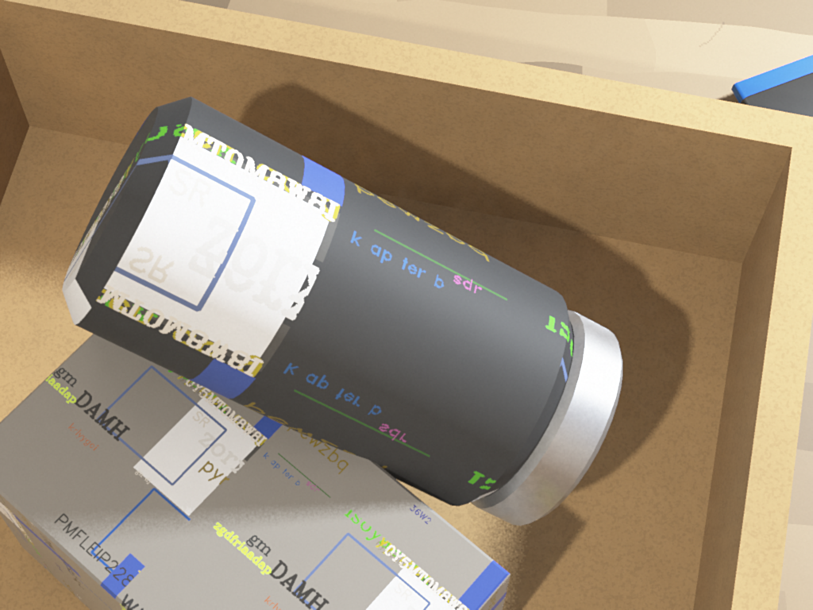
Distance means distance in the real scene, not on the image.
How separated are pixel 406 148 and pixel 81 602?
16.7 centimetres

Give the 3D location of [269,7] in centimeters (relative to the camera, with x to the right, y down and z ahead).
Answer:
(-4.8, -10.3, 56.7)

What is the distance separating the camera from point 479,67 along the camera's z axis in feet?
1.53

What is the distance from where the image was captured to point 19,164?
0.54m

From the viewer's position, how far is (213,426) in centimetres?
41.4

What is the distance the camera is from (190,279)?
376mm

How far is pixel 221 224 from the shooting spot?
14.82 inches

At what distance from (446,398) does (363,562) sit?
0.150 feet

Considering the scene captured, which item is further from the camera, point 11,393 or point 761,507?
point 11,393

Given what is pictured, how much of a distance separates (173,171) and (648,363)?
0.19 meters

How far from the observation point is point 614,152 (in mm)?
480

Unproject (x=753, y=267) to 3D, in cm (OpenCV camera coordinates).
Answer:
(10.4, -1.1, 49.1)

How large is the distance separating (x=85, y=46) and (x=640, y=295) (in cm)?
18.8

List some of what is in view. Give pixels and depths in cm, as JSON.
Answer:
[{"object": "jar", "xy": [342, 316], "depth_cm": 38.5}]

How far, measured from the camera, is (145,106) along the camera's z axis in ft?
1.69

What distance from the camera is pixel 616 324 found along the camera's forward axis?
51.3 cm

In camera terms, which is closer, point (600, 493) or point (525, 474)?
point (525, 474)
